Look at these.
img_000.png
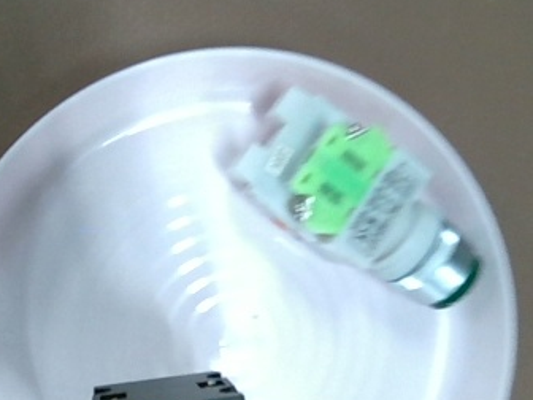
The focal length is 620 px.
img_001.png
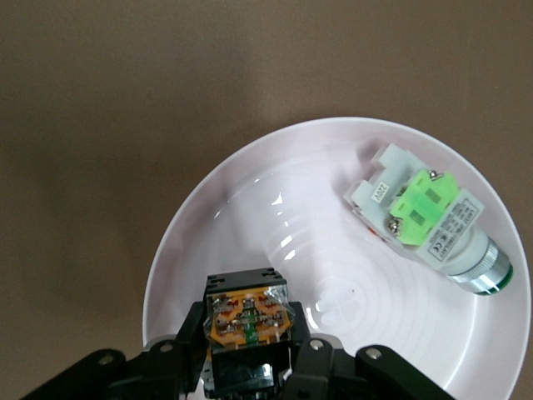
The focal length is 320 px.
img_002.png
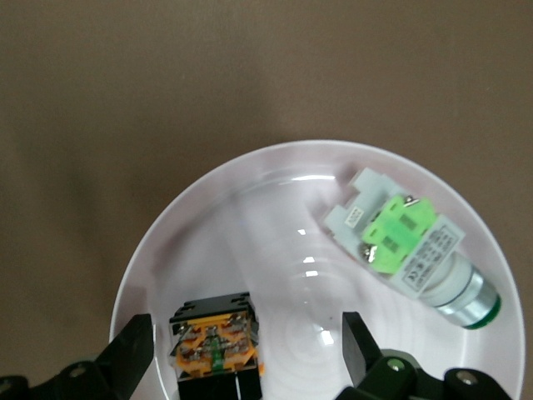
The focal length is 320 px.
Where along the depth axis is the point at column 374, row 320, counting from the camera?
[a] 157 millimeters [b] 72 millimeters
[a] 157 millimeters
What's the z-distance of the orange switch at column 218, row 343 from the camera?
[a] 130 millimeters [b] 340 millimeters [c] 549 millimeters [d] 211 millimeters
[a] 130 millimeters
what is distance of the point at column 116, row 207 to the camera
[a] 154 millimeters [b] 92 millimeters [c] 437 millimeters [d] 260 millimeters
[a] 154 millimeters
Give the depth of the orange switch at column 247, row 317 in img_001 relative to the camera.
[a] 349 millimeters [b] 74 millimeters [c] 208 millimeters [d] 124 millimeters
[d] 124 millimeters
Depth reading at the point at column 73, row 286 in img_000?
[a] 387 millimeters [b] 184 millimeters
[b] 184 millimeters
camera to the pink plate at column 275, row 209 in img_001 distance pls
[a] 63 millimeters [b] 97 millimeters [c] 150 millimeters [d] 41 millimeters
[c] 150 millimeters
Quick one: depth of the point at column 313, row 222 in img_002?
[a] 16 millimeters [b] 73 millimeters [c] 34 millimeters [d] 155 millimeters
[d] 155 millimeters
